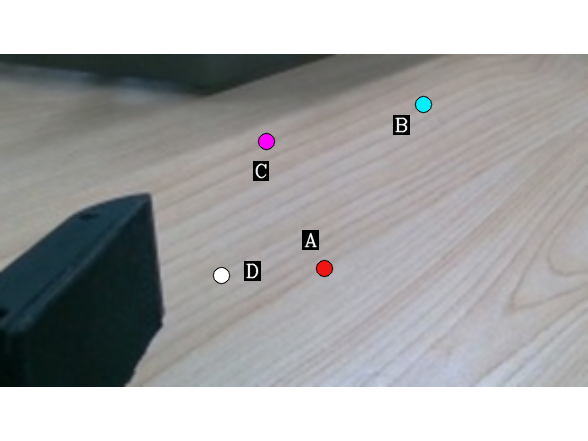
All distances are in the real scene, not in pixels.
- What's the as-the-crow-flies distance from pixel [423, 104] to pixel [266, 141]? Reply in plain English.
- ~8.1 cm
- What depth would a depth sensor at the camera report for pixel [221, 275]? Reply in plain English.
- The depth is 18.1 cm.
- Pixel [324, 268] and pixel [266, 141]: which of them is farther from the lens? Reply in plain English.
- The farther one is pixel [266, 141].
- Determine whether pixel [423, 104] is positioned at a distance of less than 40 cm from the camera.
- yes
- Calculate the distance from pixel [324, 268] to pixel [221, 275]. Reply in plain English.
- Estimated: 3.2 cm.
